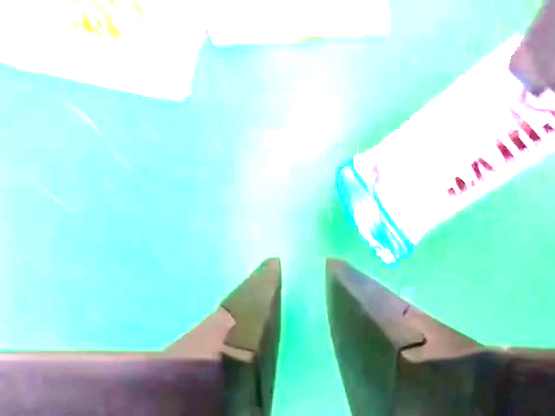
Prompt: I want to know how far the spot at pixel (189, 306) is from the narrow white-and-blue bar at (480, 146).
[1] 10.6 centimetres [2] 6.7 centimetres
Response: [1]

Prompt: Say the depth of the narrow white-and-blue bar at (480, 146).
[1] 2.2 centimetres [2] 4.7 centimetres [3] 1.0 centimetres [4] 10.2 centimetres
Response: [4]

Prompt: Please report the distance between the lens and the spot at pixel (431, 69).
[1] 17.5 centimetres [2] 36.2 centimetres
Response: [1]

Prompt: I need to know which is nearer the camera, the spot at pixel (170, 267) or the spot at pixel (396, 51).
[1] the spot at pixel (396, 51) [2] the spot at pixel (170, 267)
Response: [2]

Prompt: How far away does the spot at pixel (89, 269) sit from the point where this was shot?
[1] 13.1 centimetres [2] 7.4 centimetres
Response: [1]

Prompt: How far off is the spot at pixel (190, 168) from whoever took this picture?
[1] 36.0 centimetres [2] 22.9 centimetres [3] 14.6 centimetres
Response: [3]

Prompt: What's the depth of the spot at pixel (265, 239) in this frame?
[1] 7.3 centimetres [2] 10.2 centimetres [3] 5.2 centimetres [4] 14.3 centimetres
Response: [4]

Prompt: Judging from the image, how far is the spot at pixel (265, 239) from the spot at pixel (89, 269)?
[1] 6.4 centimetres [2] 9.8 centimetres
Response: [1]

